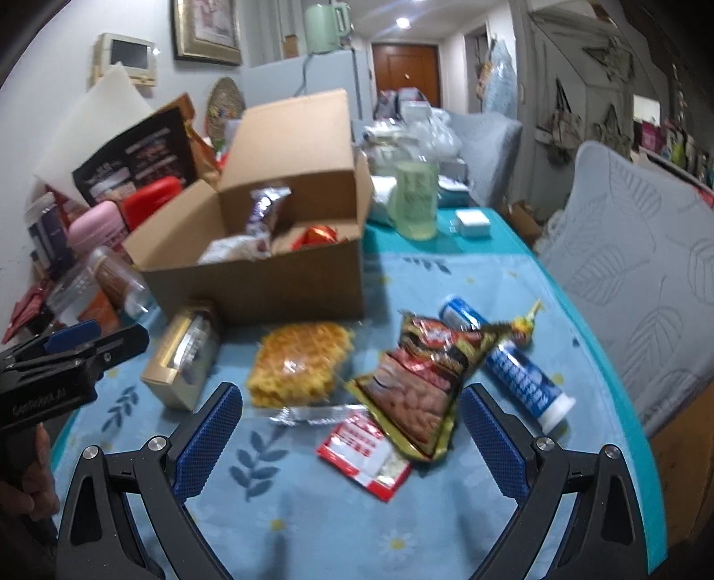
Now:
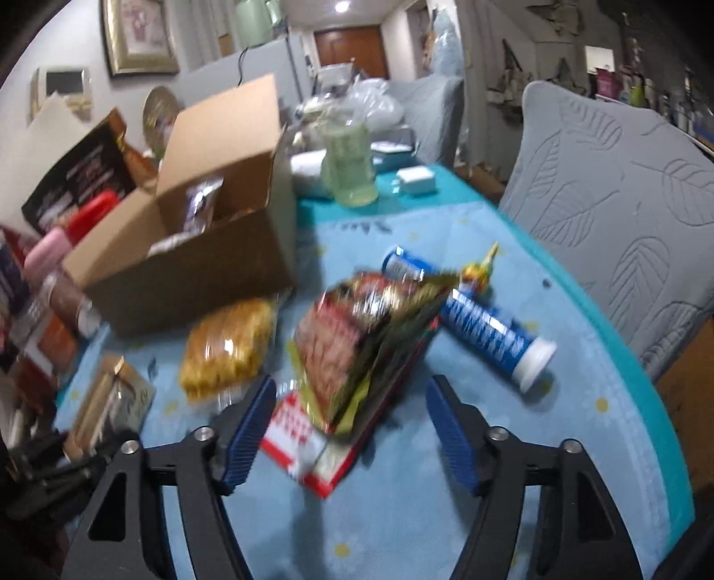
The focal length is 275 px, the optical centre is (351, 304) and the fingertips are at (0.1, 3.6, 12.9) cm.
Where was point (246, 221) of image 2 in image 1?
[330, 250]
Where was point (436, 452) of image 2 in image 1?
[480, 467]
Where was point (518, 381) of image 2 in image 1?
[541, 425]
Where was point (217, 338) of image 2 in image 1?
[296, 356]
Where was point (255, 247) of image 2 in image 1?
[333, 273]
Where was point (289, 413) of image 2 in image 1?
[352, 431]
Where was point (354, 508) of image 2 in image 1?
[410, 510]
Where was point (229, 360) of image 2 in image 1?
[305, 380]
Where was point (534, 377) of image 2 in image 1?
[554, 424]
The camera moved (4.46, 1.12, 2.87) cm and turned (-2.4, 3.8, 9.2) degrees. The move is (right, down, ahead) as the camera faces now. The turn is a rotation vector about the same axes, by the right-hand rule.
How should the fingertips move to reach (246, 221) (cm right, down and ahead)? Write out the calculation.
Match in image 1: (330, 250)
Lens distortion: too large to triangulate
Depth ≈ 18.5 cm
Right of the camera ≈ -7.7 cm
Down from the camera ≈ -6.1 cm
From the fingertips = (right, down, depth) − fingertips = (-7.7, -6.1, 18.5) − (0.1, 3.6, 12.9) = (-7.8, -9.7, 5.6) cm
Would the fingertips close on that exact spot? no
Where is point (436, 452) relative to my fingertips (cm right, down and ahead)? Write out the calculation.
Match in image 1: (480, 467)
Lens distortion: too large to triangulate
Depth ≈ 12.6 cm
Right of the camera ≈ 4.5 cm
Down from the camera ≈ 7.8 cm
From the fingertips = (right, down, depth) − fingertips = (4.5, 7.8, 12.6) − (0.1, 3.6, 12.9) = (4.4, 4.2, -0.3) cm
Would the fingertips close on that exact spot? no
